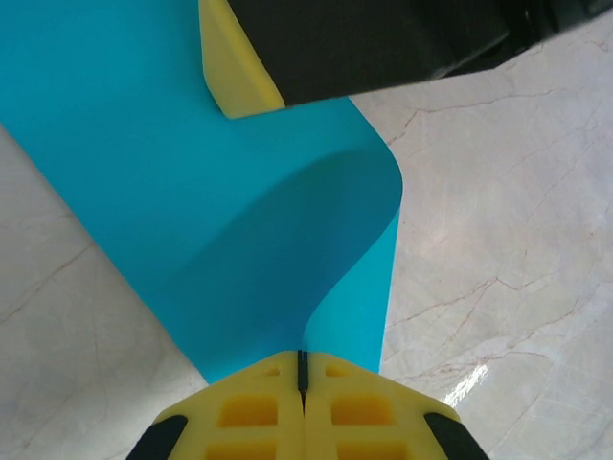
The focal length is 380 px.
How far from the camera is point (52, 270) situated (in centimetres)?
10.2

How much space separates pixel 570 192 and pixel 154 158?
20.7 cm

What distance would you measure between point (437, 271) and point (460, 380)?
0.170ft

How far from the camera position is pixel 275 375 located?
0.256 ft

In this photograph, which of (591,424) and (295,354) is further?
(591,424)

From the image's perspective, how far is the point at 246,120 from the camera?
0.410 ft

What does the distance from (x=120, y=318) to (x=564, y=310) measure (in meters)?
0.21

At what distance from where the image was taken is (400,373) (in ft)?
0.50

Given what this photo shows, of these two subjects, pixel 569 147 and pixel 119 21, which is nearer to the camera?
pixel 119 21

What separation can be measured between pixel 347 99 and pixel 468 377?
13.3cm

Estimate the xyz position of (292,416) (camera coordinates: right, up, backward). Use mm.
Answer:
(-1, -30, -62)

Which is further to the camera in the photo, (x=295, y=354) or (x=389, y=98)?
(x=389, y=98)

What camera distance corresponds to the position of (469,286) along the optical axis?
0.17 metres

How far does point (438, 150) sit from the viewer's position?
160mm

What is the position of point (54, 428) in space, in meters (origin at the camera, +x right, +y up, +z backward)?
(-0.068, -0.055, -0.103)

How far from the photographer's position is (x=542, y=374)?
191 millimetres

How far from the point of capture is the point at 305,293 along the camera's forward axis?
13.7 centimetres

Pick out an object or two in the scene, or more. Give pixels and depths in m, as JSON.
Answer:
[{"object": "sheet", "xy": [183, 201], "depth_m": 0.117}]
